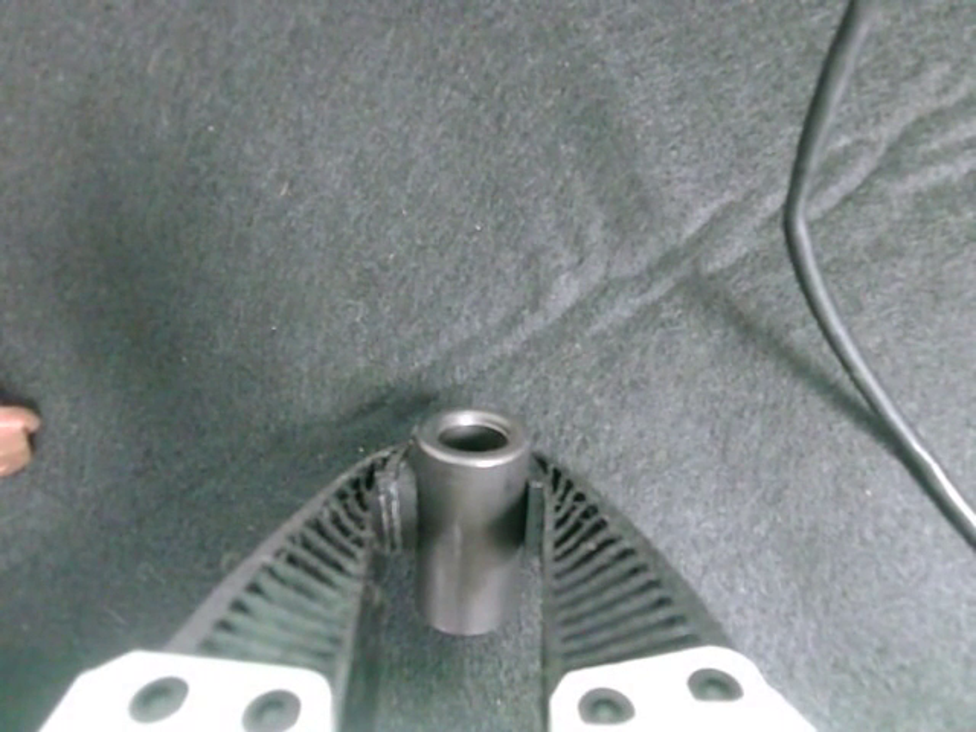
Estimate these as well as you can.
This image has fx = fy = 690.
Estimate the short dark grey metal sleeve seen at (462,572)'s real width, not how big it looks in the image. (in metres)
About 0.018 metres.
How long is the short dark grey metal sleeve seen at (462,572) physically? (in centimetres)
Somewhere around 3.8 centimetres.
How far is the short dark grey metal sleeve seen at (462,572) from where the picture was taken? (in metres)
Roughly 0.116 metres from the viewpoint.
